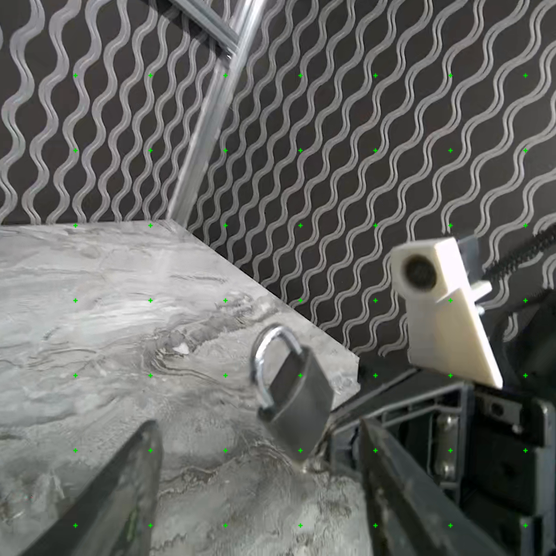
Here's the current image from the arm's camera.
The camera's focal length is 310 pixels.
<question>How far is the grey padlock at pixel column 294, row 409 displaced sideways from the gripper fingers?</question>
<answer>Right: 0.013 meters.</answer>
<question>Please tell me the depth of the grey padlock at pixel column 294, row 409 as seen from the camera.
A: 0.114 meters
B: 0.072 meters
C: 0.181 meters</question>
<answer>A</answer>
